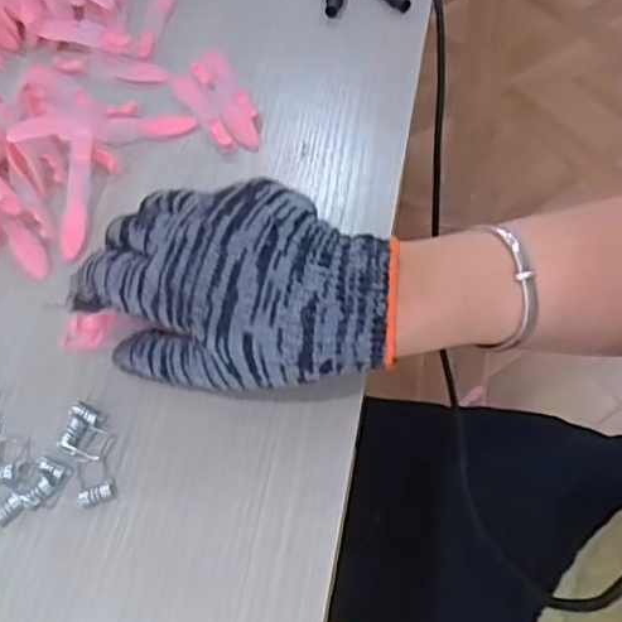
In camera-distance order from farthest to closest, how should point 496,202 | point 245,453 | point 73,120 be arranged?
1. point 496,202
2. point 73,120
3. point 245,453

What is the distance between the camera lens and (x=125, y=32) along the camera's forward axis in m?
0.467

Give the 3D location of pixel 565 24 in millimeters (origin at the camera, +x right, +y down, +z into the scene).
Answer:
(559, -630, 1607)

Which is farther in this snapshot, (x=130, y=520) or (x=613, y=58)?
(x=613, y=58)

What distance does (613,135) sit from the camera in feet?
4.606

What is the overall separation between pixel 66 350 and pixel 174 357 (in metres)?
0.066

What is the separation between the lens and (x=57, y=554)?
0.304m

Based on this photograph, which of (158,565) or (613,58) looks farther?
(613,58)

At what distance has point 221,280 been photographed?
0.286m

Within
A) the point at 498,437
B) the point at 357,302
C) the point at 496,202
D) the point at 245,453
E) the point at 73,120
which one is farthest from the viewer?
the point at 496,202

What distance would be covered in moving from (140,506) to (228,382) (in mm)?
66

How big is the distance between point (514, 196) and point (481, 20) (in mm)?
395

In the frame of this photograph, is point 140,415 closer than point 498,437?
Yes

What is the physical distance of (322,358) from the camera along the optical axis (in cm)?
29.6

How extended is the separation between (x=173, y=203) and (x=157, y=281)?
45 mm

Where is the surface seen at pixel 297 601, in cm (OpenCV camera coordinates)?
(-0.6, 11.5, 29.0)

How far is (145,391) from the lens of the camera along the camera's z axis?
334 millimetres

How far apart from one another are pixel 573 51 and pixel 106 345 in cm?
137.8

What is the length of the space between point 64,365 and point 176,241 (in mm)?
101

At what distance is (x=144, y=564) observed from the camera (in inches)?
11.85

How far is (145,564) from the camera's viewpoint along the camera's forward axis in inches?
11.84

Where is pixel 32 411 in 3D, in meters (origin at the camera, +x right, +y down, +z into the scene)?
(-0.131, 0.047, 0.336)

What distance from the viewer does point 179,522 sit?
12.09 inches
